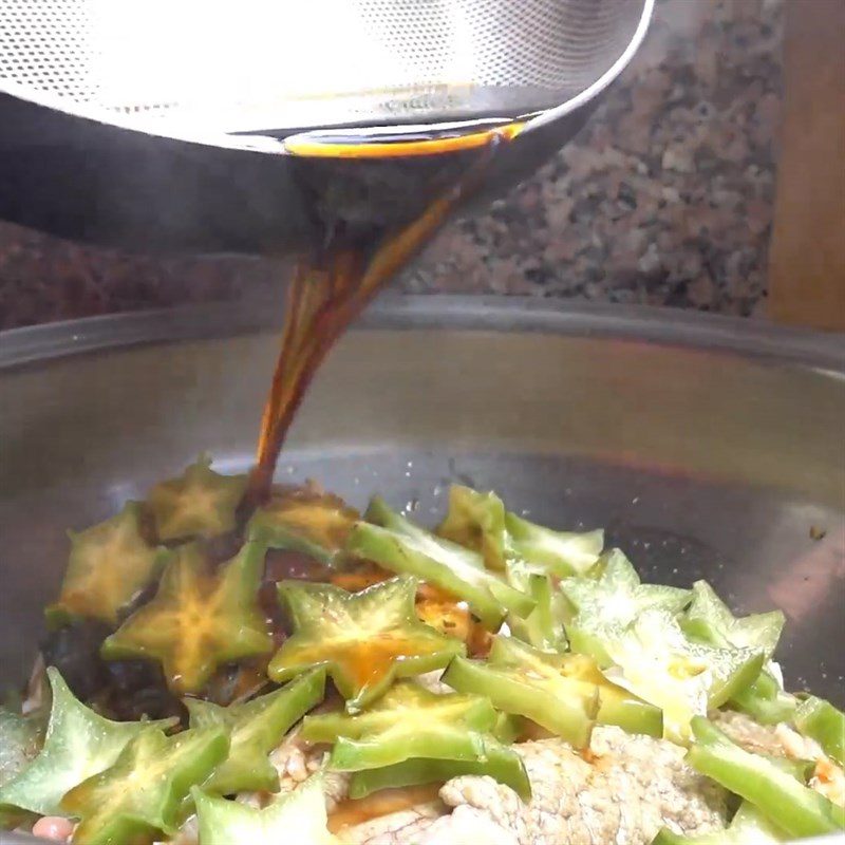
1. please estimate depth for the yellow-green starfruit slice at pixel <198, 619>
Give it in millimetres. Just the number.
507
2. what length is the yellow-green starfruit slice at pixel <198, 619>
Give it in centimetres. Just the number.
6.0
